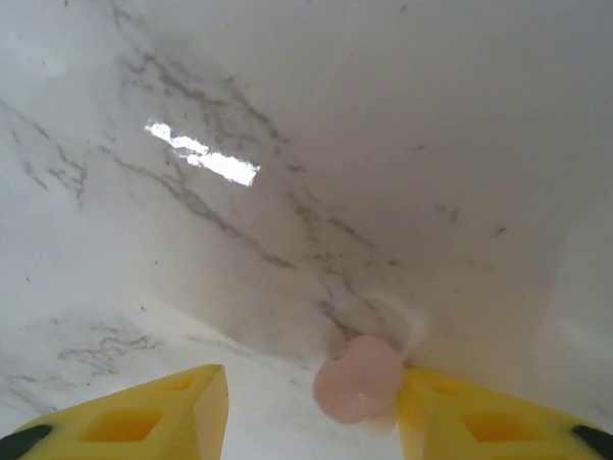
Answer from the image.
Checking: how far is pixel x=261, y=296 from my camera right now? Use a full sentence.

As far as I can tell, pixel x=261, y=296 is 9.2 cm from the camera.

Checking: how far is the bench @ x=289, y=136 from my camera right now? Use a full sentence.

As far as I can tell, the bench @ x=289, y=136 is 7.1 cm from the camera.

Checking: how far is pixel x=494, y=210 from my camera right now? Use a full sentence.

As far as I can tell, pixel x=494, y=210 is 6.7 cm from the camera.

Checking: how far is pixel x=23, y=256 from my camera right now? Use a full sentence.

As far as I can tell, pixel x=23, y=256 is 10.9 cm from the camera.

Checking: how far is pixel x=268, y=263 from my camera right now? Use a full sentence.

As far as I can tell, pixel x=268, y=263 is 8.6 cm from the camera.

